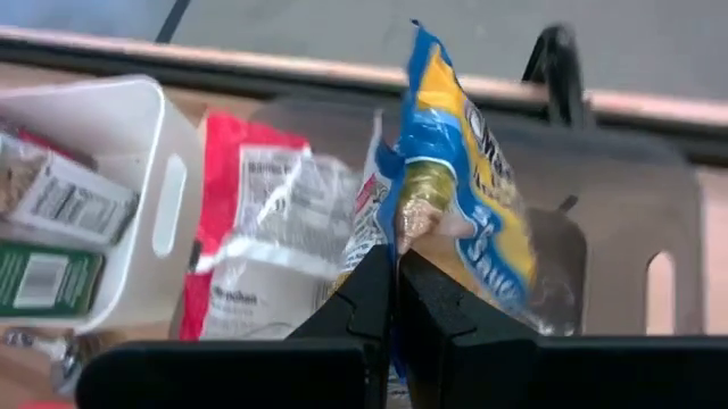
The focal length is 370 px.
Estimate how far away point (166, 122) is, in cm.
20.3
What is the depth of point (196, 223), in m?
0.23
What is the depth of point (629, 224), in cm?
19.6
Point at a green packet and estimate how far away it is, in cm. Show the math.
Pixel: (49, 273)
Edges: (50, 317), (52, 247)
Size in pixels = √((52 − 50)² + (317 − 247)²) = 70 px
Real size ≈ 4.3 cm
Distance = focal length × real size / size in pixels = 370 × 4.3 / 70 = 22.7 cm
